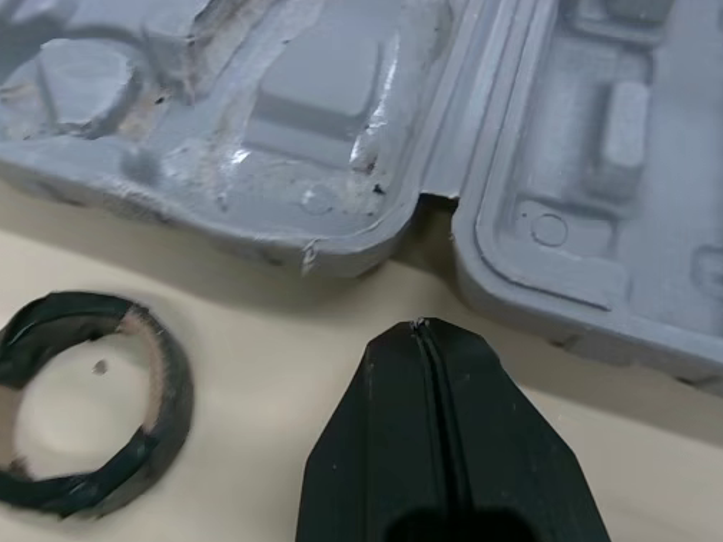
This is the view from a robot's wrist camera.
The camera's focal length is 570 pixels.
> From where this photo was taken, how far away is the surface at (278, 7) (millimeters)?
Its depth is about 145 mm.
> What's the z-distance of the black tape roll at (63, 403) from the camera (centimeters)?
The depth is 11.3 cm.
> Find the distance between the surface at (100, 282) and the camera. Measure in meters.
About 0.123 m.
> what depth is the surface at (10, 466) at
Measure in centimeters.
The camera is 10.7 cm from the surface at (10, 466).
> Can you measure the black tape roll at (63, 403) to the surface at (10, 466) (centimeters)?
1.4 cm
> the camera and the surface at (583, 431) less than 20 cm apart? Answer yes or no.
yes
